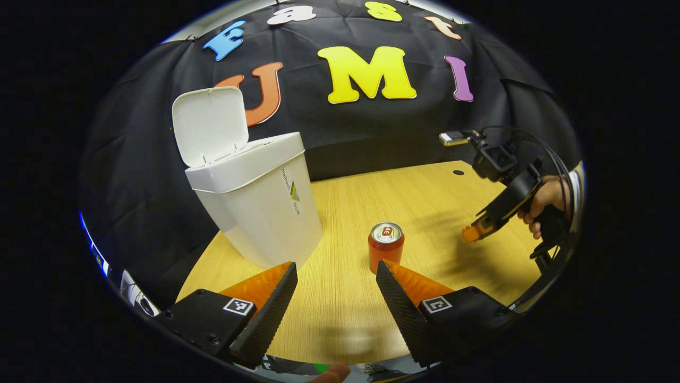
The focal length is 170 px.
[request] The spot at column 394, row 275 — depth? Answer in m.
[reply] Around 0.111m.
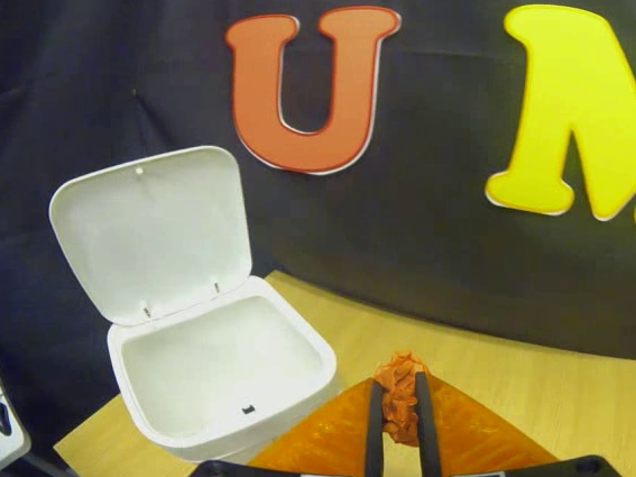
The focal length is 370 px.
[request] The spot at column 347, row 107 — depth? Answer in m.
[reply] Around 0.538m.
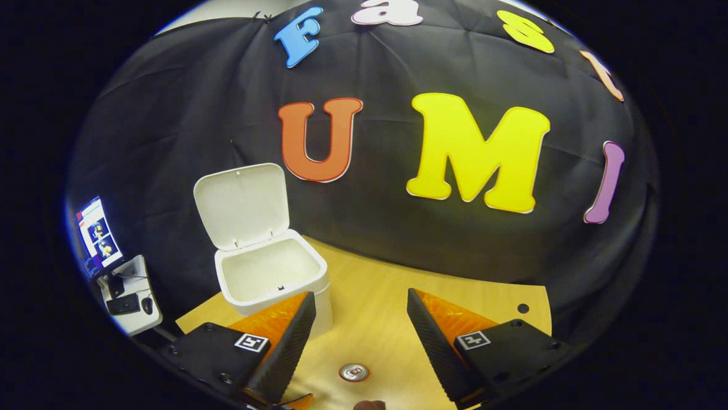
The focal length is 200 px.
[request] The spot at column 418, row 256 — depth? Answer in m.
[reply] Around 0.676m.
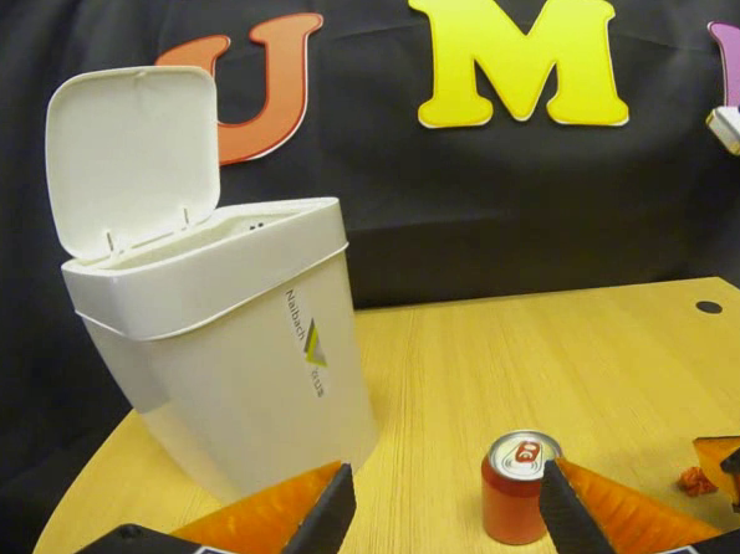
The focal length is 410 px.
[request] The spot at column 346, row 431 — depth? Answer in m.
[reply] Around 0.348m.
